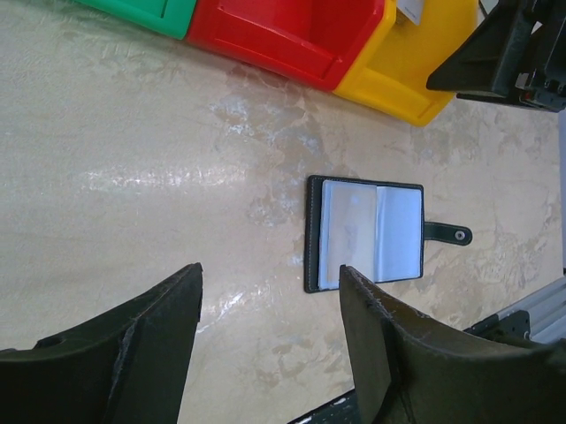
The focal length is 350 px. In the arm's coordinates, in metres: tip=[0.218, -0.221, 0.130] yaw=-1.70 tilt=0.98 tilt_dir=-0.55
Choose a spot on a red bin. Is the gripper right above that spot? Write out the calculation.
Red bin: at (225, 24)
Spot straight below the gripper: (190, 251)
Offset right in the image ≈ 0.007 m
Offset up in the image ≈ 0.147 m
Image right, in the arm's axes = (cos(yaw), sin(yaw)) = (cos(-1.70), sin(-1.70)) = (-0.129, -0.992)
Image up, in the arm's axes = (-sin(yaw), cos(yaw)) = (0.992, -0.129)
Move = offset right * image right + offset up * image up = 0.007 * (-0.129, -0.992) + 0.147 * (0.992, -0.129) = (0.145, -0.026) m
Goal = tip + move = (0.218, -0.221) + (0.145, -0.026) = (0.363, -0.247) m
Distance to move = sqrt(0.145^2 + (-0.026)^2) = 0.147 m
Lined up (within 0.02 m)? 0.147 >= 0.02, so no
